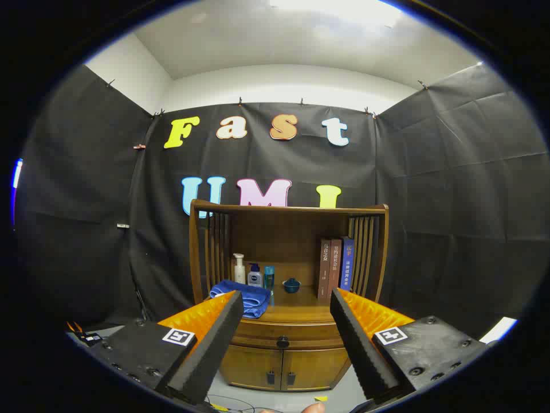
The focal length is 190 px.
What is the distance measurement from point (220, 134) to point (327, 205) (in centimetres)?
97.0

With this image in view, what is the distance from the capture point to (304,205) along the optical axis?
45.82 inches

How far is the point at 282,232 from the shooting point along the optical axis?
2.642 ft

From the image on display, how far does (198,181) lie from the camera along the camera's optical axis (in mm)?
1186

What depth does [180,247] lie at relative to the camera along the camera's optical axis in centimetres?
111.6

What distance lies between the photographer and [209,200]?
1170mm

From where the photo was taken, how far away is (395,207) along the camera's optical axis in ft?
3.261

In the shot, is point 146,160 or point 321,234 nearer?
point 321,234

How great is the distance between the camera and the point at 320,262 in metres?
0.621

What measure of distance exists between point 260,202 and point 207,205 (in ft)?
2.205

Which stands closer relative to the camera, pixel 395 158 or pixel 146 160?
pixel 395 158

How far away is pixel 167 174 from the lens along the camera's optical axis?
1.190 m

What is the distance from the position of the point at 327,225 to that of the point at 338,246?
0.187 m

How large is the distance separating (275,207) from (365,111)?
155.7 cm

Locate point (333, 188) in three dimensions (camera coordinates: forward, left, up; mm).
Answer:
(1175, -376, 137)

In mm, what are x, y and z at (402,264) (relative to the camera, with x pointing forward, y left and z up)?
(854, -734, -382)

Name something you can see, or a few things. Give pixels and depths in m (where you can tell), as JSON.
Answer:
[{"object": "small blue-and-white bottle", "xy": [255, 276], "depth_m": 0.689}, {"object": "small blue bowl", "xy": [291, 285], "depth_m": 0.668}, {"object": "slatted wooden hutch", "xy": [289, 209], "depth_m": 0.483}, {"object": "folded blue towel", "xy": [258, 299], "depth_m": 0.505}, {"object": "drawer", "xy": [289, 332], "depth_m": 0.419}, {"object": "wooden cabinet", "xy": [286, 361]}]
